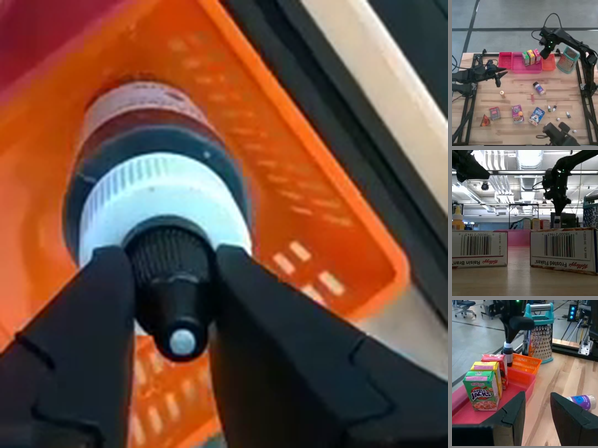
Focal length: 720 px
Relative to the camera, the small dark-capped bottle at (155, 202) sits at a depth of 11 cm.
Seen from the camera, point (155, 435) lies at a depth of 22 cm.
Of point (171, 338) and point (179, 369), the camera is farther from point (179, 369).
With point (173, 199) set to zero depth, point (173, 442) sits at 11 cm.
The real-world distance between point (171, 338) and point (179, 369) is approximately 15 cm.
